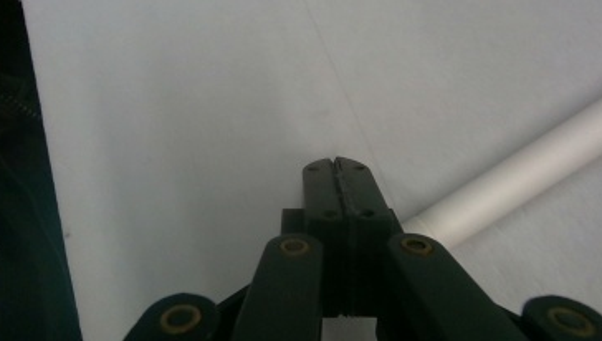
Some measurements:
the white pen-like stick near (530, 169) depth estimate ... 10.7 centimetres
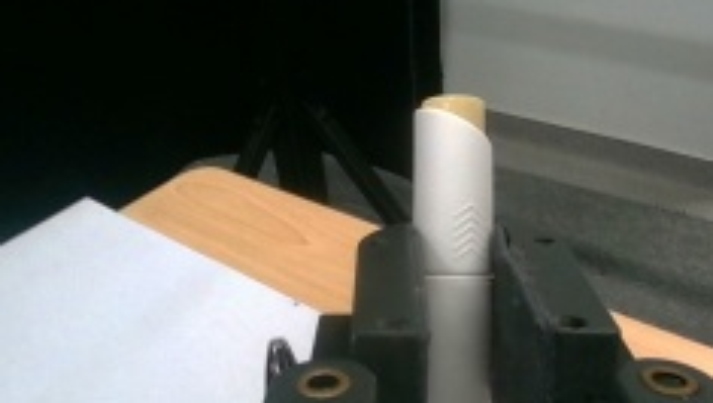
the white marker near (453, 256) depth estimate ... 9.8 centimetres
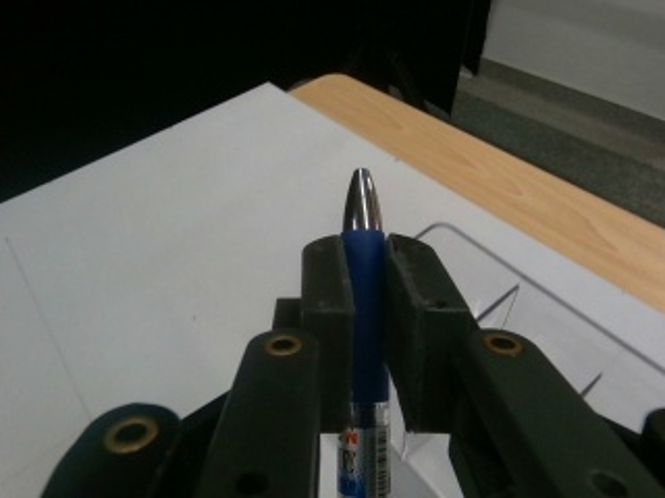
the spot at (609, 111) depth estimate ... 150.7 centimetres
